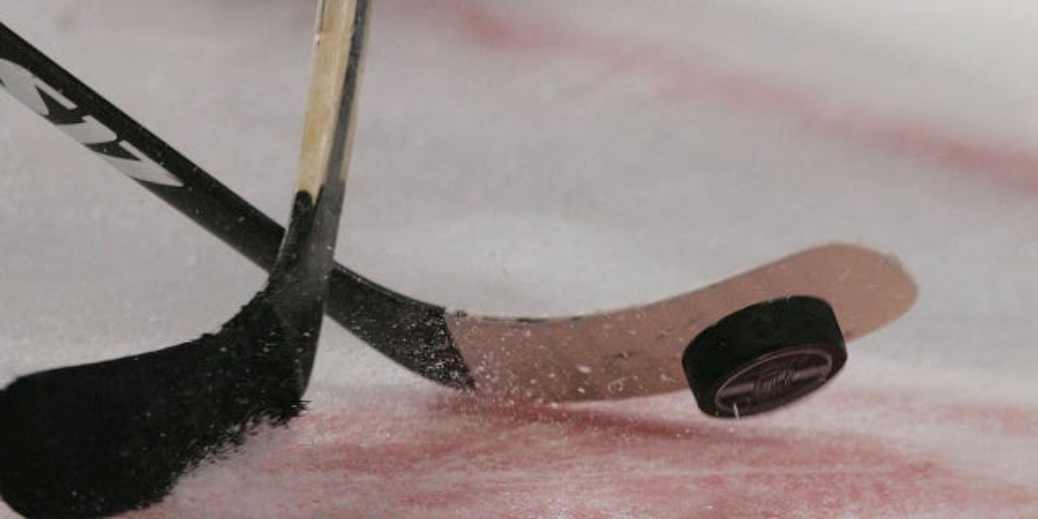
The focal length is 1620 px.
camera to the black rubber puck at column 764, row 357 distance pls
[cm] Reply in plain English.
From the lens, the black rubber puck at column 764, row 357 is about 74.7 cm away.
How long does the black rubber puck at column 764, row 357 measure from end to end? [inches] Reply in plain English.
Lengthwise, the black rubber puck at column 764, row 357 comes in at around 3.0 in.
